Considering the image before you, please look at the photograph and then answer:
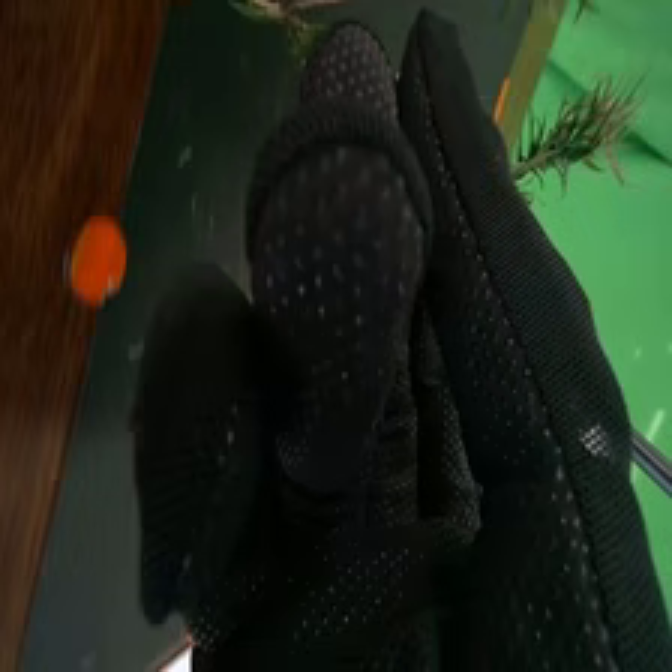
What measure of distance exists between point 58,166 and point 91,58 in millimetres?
15

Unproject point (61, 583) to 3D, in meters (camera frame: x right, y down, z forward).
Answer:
(-0.090, 0.045, 0.109)

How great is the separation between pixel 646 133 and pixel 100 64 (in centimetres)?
134.7

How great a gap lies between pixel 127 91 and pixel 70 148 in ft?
0.05

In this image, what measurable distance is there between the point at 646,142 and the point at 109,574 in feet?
4.45

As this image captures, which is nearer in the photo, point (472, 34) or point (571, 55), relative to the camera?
point (472, 34)

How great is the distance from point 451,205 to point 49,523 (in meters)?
0.12

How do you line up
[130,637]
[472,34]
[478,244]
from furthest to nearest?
[472,34] → [130,637] → [478,244]

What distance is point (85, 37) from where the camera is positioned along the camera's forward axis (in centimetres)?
7.1

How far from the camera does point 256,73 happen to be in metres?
0.10

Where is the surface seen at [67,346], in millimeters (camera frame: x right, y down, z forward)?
(-71, 2, 87)

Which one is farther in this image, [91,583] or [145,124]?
[91,583]

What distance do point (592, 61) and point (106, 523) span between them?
138.8cm

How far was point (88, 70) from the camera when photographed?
0.240 ft

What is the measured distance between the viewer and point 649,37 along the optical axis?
3.182ft

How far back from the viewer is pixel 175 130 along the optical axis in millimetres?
91

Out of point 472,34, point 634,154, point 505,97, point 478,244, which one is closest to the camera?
point 478,244

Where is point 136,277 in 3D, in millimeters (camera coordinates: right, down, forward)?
(-58, -9, 96)

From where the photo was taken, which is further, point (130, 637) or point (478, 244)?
point (130, 637)

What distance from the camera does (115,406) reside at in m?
0.10

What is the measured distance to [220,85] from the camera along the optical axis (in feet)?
0.32

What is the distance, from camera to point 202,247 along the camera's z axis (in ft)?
0.36

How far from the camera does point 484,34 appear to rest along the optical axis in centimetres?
23.8
